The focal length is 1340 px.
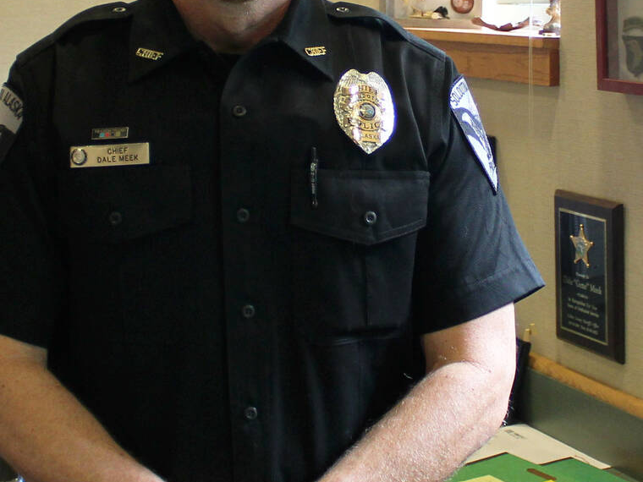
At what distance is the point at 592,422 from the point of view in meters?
2.32

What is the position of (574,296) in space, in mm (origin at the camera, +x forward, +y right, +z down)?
(2375, 441, 96)

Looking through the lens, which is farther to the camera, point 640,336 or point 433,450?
point 640,336

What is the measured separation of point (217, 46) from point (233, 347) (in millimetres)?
344

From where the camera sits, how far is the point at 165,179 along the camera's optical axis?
1.44 m

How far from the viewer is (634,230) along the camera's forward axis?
87.5 inches

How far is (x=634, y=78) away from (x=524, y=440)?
2.18 ft

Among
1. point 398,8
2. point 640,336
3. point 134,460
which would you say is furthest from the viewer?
point 398,8

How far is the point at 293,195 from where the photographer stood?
4.75 feet

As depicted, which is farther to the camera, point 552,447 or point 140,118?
point 552,447

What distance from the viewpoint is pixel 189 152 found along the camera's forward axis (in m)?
1.45

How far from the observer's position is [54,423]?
1.39 metres

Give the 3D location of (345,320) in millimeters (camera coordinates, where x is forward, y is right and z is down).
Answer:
(1454, 25, 85)

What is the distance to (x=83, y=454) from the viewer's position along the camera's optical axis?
1379 millimetres

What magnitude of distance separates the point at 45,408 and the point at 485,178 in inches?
22.1

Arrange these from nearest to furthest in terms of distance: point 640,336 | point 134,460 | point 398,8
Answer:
point 134,460 → point 640,336 → point 398,8

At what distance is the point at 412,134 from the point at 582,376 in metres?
1.02

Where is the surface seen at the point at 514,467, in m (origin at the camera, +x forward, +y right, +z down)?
(2.26, 0.32, 0.37)

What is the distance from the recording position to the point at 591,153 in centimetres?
231

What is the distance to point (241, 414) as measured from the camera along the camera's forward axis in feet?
4.68

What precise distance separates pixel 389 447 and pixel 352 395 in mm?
91

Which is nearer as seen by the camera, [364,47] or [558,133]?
[364,47]

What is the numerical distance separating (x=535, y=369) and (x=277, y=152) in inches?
45.9
